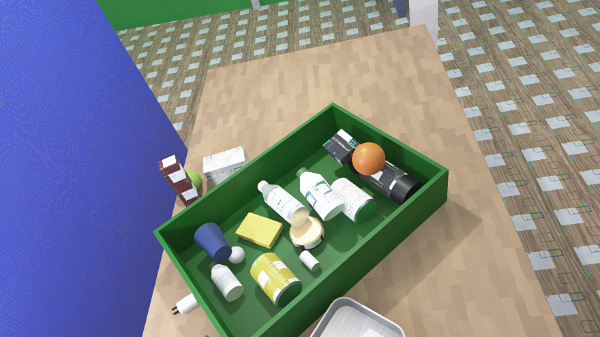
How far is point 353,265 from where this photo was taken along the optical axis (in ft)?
2.835

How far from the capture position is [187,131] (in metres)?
2.720

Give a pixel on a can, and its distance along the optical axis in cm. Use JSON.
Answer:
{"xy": [275, 279], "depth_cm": 88.7}

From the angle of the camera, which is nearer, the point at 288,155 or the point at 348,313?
the point at 348,313

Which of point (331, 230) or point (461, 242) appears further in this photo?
point (331, 230)

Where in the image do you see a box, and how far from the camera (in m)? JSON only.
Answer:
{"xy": [179, 180], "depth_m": 1.078}

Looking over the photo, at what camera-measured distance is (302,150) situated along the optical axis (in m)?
1.180

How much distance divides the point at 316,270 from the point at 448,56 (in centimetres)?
212.2

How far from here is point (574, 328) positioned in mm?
1439

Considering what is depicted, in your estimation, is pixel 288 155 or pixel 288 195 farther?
pixel 288 155

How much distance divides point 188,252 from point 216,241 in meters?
0.149

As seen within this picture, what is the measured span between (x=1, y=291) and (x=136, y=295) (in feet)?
1.772

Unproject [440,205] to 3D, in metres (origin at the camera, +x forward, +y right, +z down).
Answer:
(1.000, 0.346, 0.092)

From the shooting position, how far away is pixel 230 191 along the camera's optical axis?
3.558 feet

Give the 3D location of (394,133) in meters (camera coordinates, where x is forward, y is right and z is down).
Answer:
(1.203, 0.279, -0.103)

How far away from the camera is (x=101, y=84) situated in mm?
1429

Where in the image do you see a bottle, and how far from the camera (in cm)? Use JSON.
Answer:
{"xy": [320, 194], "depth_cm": 96.8}

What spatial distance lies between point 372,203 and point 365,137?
0.217m

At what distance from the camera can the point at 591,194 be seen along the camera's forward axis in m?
1.761

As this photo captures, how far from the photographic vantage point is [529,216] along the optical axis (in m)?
1.757
